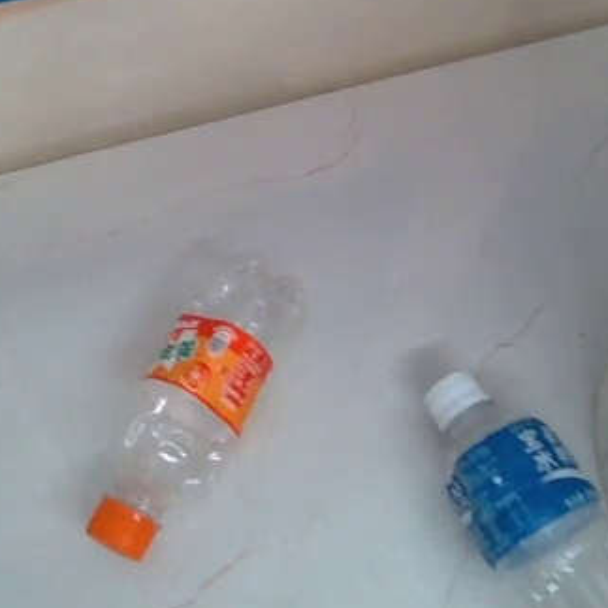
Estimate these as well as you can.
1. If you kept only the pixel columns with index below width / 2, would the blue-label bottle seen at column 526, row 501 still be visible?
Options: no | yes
no
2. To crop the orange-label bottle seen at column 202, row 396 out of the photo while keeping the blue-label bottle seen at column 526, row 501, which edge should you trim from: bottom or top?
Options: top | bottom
top
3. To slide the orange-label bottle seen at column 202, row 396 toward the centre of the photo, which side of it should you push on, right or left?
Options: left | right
left
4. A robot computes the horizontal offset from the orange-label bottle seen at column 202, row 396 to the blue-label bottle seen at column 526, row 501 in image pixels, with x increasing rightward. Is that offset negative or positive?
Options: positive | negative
positive
